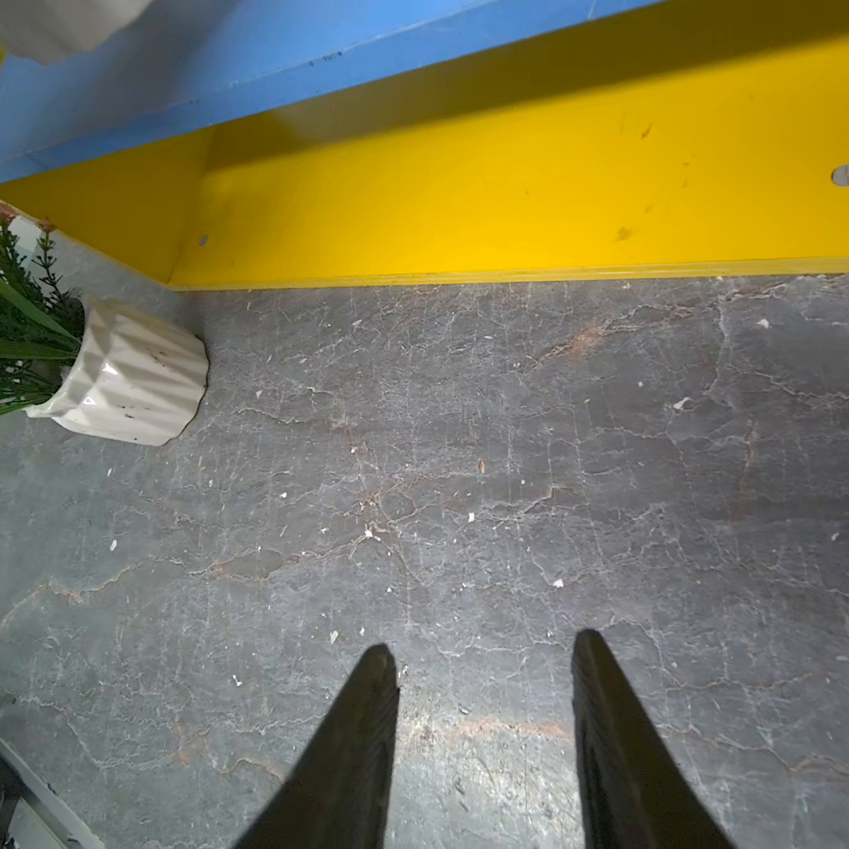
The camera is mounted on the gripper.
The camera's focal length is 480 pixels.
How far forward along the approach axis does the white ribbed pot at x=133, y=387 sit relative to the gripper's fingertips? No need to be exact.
0.23 m.
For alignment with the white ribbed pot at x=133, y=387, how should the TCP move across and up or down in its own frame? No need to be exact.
0.23 m to the left and 0.04 m down.
